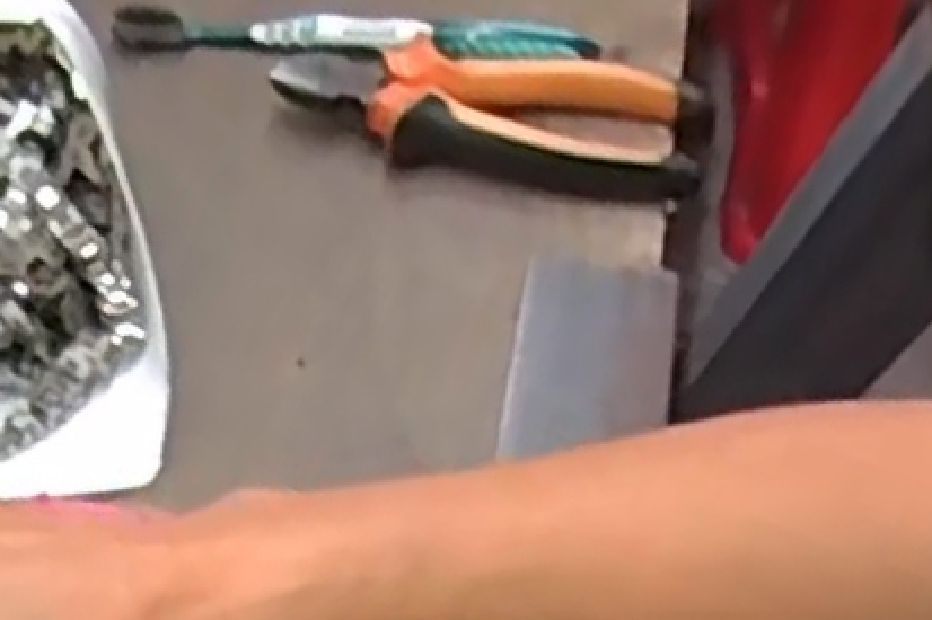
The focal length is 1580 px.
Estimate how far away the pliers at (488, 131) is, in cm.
57.4
